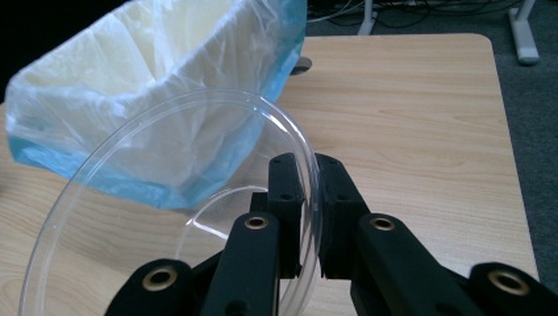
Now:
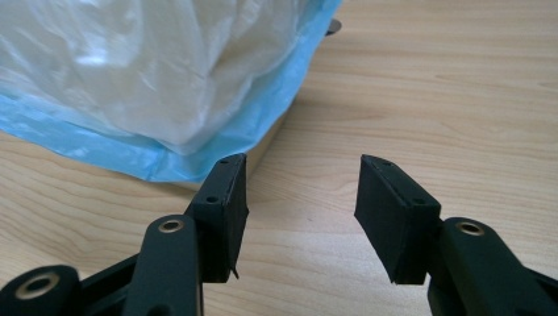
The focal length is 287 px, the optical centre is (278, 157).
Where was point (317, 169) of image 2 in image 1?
hidden
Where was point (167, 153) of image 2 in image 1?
[169, 190]
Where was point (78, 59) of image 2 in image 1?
[116, 144]
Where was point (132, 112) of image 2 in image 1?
[146, 169]
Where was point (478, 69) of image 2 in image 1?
[412, 104]
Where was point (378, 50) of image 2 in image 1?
[338, 88]
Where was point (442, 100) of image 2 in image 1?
[380, 132]
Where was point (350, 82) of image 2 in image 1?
[313, 117]
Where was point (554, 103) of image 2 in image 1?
[461, 133]
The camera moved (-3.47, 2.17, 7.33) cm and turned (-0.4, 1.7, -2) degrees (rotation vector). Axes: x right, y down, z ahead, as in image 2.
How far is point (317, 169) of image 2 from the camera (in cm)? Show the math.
Same point in image 1: hidden, so can't triangulate
Depth ~ 21.0 cm
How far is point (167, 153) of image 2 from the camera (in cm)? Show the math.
Same point in image 1: (169, 190)
Lens distortion: small
Without the rotation = (169, 190) rotated by (0.4, -1.7, 2) degrees = (158, 184)
Parallax in y = 184 - 153 = 31 px
Pixels from centre = 184 - 157 = 27 px
Depth = (focal length * move down - pixels from centre * move ahead) / parallax = (287 * 2.17 - 27 * 7.33) / 31 = (622.79 - 197.91) / 31 = 424.88 / 31 = 13.7 cm
